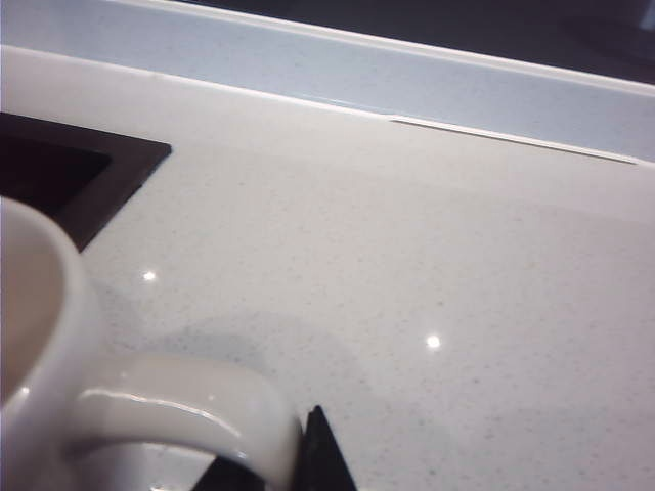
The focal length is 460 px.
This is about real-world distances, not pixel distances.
The spot at pixel <408, 337> and the spot at pixel <374, 94> are 22.8 centimeters apart.
The spot at pixel <287, 136> and the spot at pixel <115, 35> sit about 16.3 centimeters from each other.
The camera sees the spot at pixel <125, 467> at a depth of 14.7 centimeters.
Comparing how far the spot at pixel <392, 116> and the spot at pixel <408, 337> are from the camera, the nearer is the spot at pixel <408, 337>.
In the real scene, the spot at pixel <392, 116> and the spot at pixel <125, 467> are separated by 30.8 centimeters, point to point.
Between the spot at pixel <115, 35> and the spot at pixel <393, 276>, the one closer to the camera is the spot at pixel <393, 276>.
The spot at pixel <287, 136> appears at a camera distance of 33.2 centimeters.
